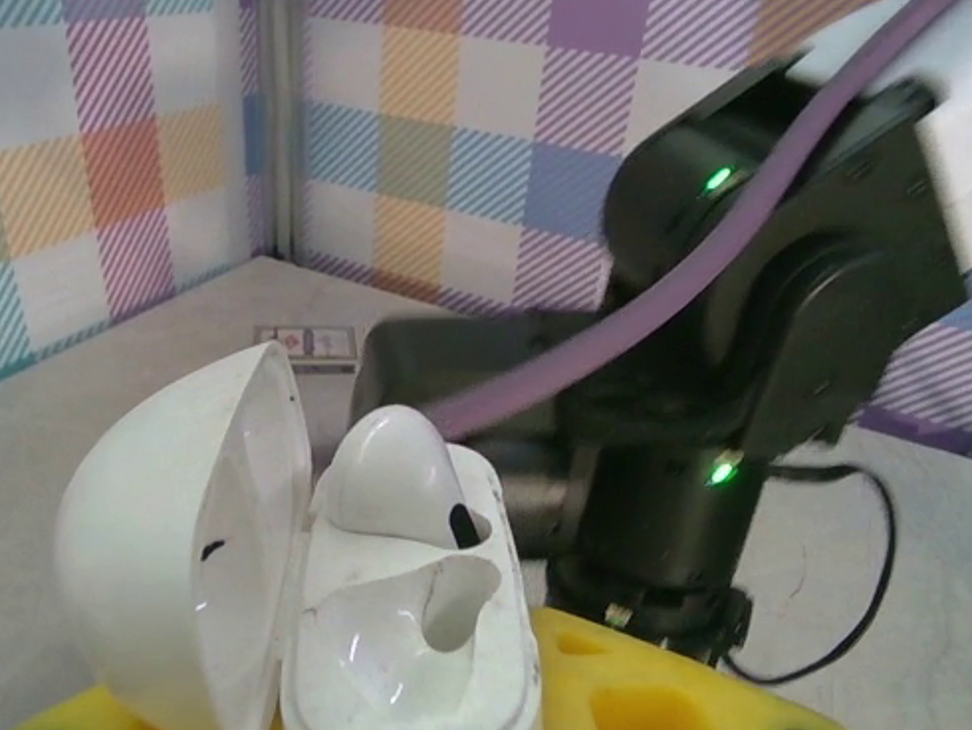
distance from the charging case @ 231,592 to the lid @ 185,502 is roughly 0.8 cm
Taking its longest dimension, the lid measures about 3.0 cm.
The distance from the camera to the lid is 5.4 cm.
